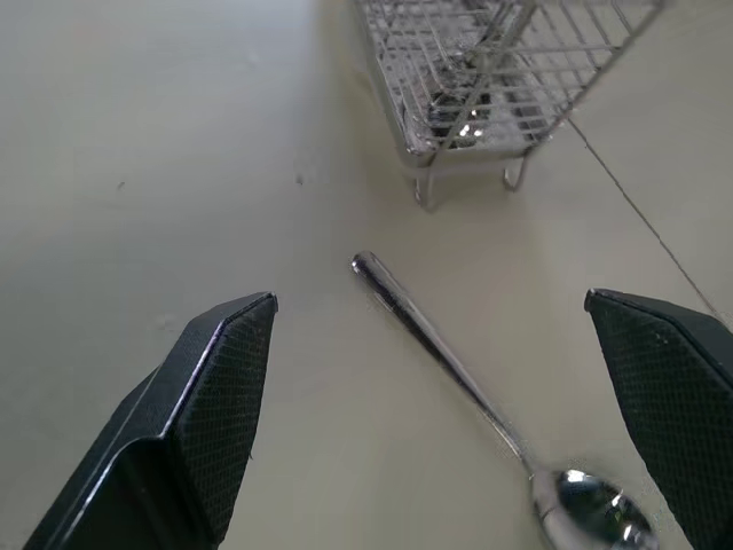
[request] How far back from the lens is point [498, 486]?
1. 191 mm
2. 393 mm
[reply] 1.
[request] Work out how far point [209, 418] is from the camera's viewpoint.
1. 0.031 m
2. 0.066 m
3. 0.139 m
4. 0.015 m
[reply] 2.
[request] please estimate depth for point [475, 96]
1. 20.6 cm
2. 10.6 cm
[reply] 1.
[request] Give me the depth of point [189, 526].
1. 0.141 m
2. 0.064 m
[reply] 2.
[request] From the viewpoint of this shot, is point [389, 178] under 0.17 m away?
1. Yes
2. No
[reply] 2.
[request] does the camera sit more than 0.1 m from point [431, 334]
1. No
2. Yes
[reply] 2.
